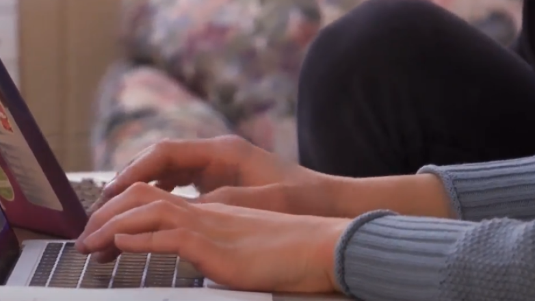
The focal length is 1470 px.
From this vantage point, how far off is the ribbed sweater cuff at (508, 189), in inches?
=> 37.2
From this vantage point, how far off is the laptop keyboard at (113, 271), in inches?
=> 35.9
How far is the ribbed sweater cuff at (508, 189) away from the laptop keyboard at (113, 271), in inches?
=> 10.2
